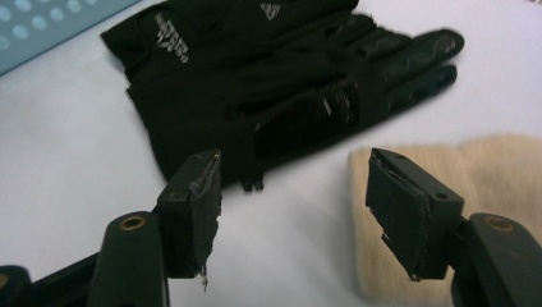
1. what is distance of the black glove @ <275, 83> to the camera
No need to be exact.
roughly 18 cm
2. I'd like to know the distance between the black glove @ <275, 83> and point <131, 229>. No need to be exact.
roughly 14 cm
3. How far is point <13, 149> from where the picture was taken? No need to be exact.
roughly 19 cm
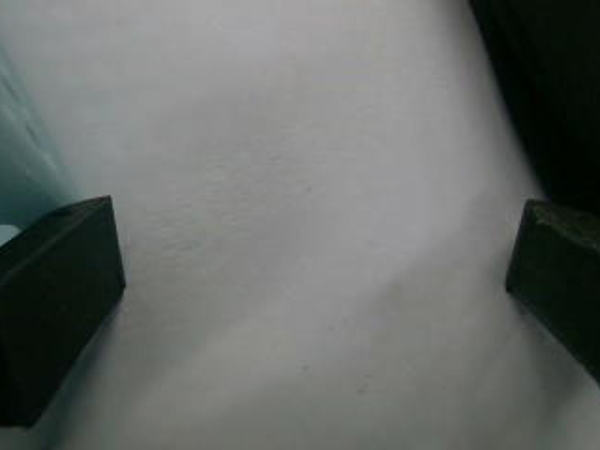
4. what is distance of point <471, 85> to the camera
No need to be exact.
roughly 13 cm
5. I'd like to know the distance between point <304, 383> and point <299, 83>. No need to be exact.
roughly 8 cm
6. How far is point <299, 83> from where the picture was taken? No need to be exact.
roughly 12 cm
